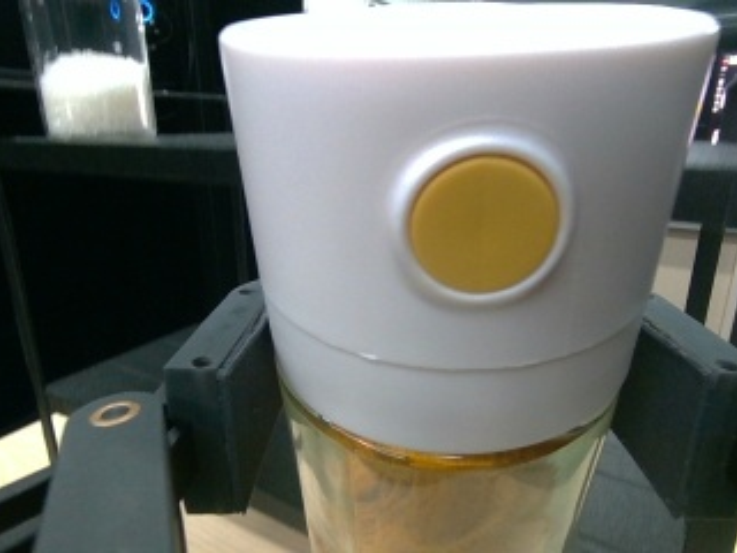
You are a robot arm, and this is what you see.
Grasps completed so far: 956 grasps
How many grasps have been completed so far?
956 grasps

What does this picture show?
A close-up of a clear container with a white top and a round yellow button, held between the dark jaws of a gripper.

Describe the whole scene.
Dark gripper jaws hold a clear container with a smooth white top that has a round yellow button on its front. Behind it, on a black shelf, stands a clear container partly filled with white grains. The rest of the background is mostly dark, with some pale surfaces visible lower down.

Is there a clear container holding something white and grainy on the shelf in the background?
Yes, a clear container of white grains stands on the shelf.

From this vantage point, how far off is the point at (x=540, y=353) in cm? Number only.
6

